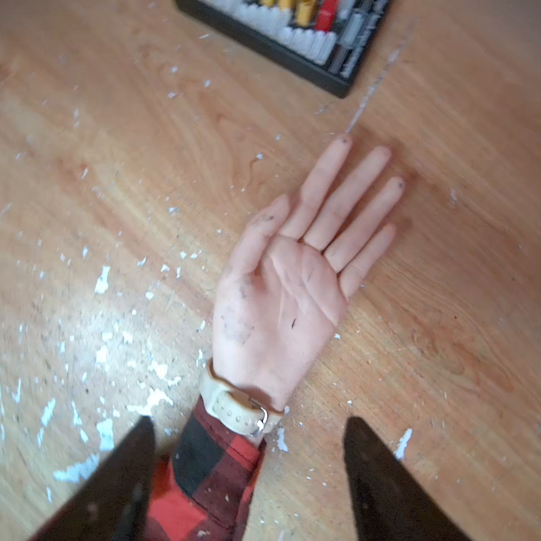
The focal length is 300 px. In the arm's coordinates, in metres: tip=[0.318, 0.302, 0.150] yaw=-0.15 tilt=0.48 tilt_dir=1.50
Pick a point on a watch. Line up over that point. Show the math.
Watch: at (247, 418)
Where the gripper would land: (259, 354)
Error right in the picture ≈ -0.006 m
Error up in the picture ≈ -0.032 m
Picture right, in the arm's axes = (cos(yaw), sin(yaw)) = (cos(-0.15), sin(-0.15)) = (0.989, -0.149)
Picture up, in the arm's axes = (-sin(yaw), cos(yaw)) = (0.149, 0.989)
Move = error right × picture right + error up × picture up = -0.006 × (0.989, -0.149) + (-0.032) × (0.149, 0.989) = (-0.011, -0.031) m
New position = tip + move = (0.318, 0.302) + (-0.011, -0.031) = (0.307, 0.271) m
Length of the move = √((-0.011)² + (-0.031)²) = 0.033 m
Lined up to begin with (within 0.02 m)? 0.033 ≥ 0.02, so no
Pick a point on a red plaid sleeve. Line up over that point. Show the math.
Red plaid sleeve: at (204, 481)
Where the gripper would land: (259, 354)
Error right in the picture ≈ -0.030 m
Error up in the picture ≈ -0.067 m
Picture right, in the arm's axes = (cos(yaw), sin(yaw)) = (cos(-0.15), sin(-0.15)) = (0.989, -0.149)
Picture up, in the arm's axes = (-sin(yaw), cos(yaw)) = (0.149, 0.989)
Move = error right × picture right + error up × picture up = -0.030 × (0.989, -0.149) + (-0.067) × (0.149, 0.989) = (-0.040, -0.062) m
New position = tip + move = (0.318, 0.302) + (-0.040, -0.062) = (0.278, 0.240) m
Length of the move = √((-0.040)² + (-0.062)²) = 0.074 m
Lined up to begin with (within 0.02 m)? 0.074 ≥ 0.02, so no
